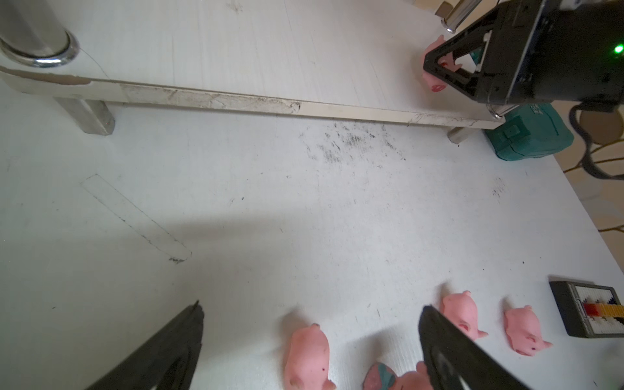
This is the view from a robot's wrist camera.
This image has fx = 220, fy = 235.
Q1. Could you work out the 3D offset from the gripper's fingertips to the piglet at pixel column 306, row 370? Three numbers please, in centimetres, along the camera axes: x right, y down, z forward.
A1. (-0.3, 6.1, 5.1)

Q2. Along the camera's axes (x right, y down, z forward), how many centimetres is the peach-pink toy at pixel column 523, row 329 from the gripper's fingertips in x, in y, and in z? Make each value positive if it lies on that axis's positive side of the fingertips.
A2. (23.8, 9.2, 14.8)

